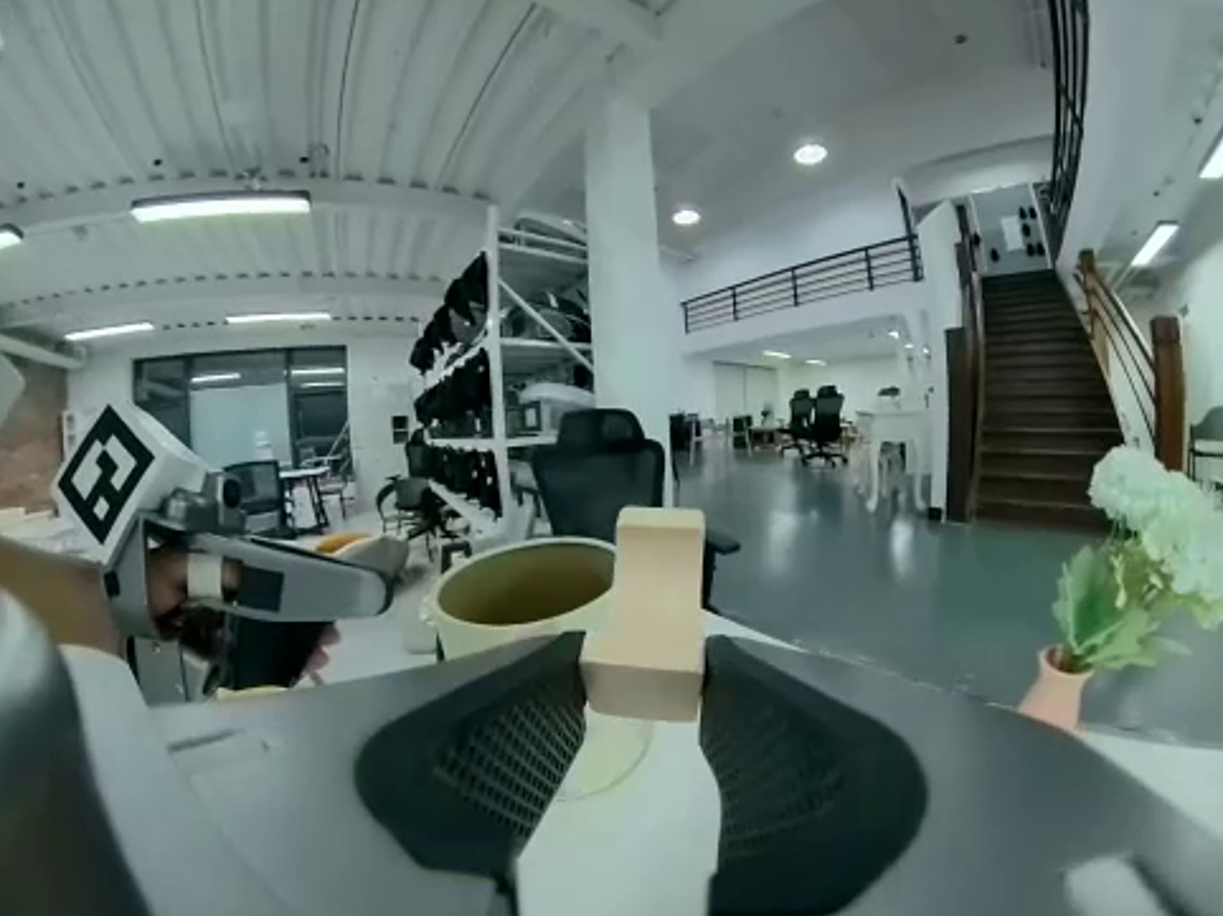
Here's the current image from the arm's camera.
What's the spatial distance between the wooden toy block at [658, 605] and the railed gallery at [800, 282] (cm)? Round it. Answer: 675 centimeters.
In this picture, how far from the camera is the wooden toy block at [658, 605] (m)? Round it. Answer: 0.11 meters.
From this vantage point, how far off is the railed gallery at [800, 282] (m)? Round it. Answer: 5.77 meters.
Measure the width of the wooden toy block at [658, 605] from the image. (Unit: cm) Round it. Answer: 3 centimeters.
